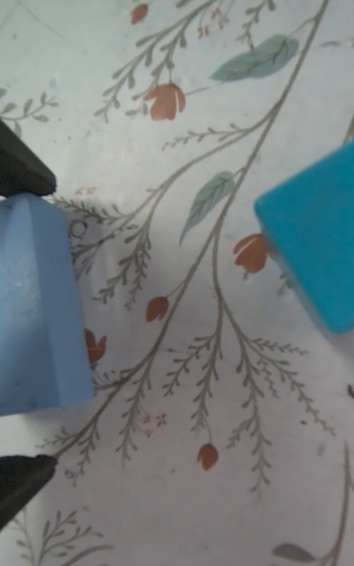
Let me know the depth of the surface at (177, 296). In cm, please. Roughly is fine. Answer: 9
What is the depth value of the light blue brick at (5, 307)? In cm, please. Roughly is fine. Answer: 9
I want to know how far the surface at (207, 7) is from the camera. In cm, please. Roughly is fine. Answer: 11
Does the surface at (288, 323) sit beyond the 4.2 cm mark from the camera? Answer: Yes.
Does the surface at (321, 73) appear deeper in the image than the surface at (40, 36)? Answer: No.
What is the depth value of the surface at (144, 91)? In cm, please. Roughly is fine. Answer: 11
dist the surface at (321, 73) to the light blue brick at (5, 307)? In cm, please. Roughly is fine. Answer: 10
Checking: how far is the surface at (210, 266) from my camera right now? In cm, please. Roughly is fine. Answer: 9
